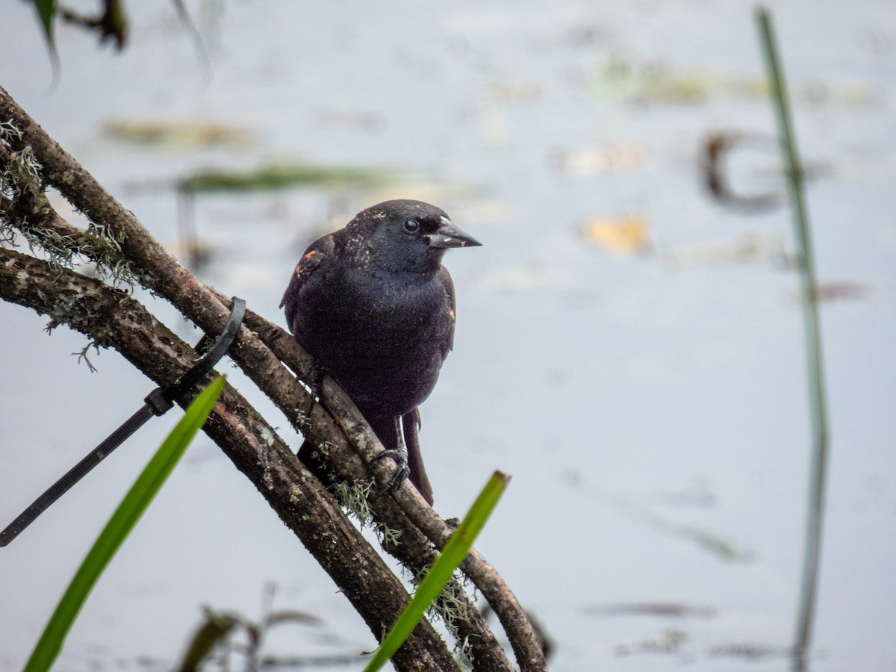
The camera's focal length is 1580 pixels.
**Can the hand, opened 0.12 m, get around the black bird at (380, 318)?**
Yes

